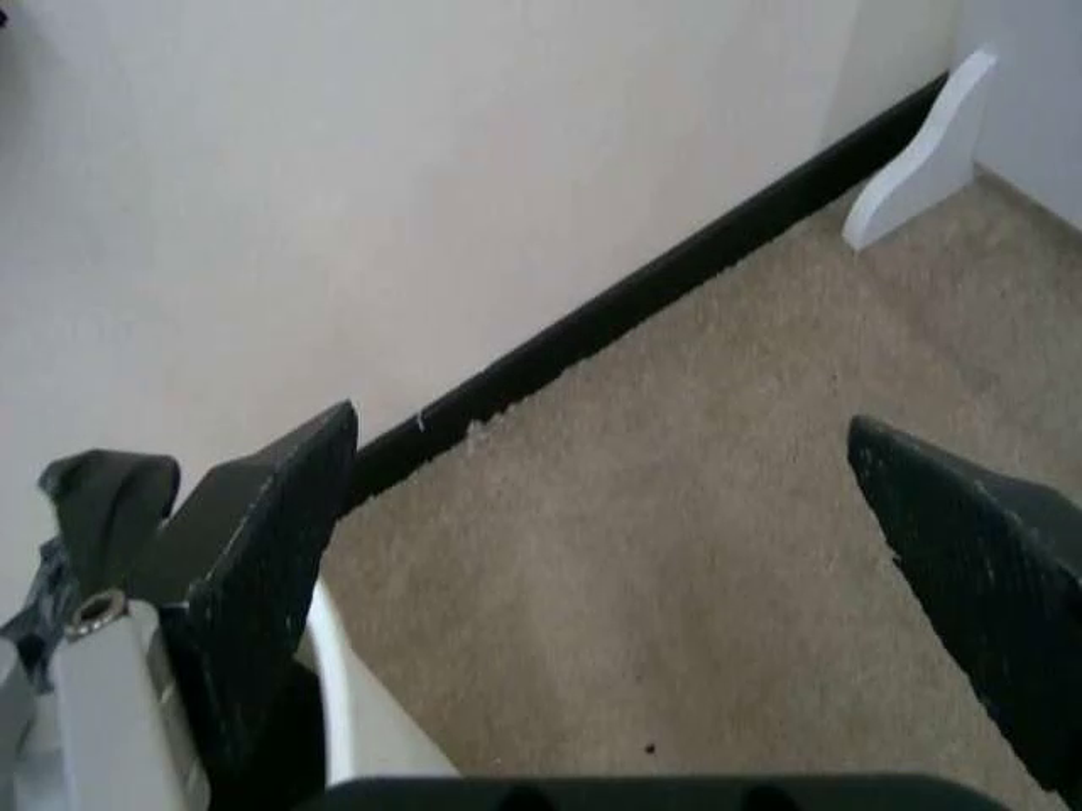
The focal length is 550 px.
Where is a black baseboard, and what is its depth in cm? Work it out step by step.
Pixel: (836, 169)
Edges: (632, 275), (656, 311)
Apparent size = sqrt((656 - 632)^2 + (311 - 275)^2) = 43 px
Actual size ≈ 4.7 cm
Distance = focal length * actual size / apparent size = 550 * 4.7 / 43 = 60.1 cm
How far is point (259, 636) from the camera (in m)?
0.079
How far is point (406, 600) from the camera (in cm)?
54.8
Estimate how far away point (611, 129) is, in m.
0.498
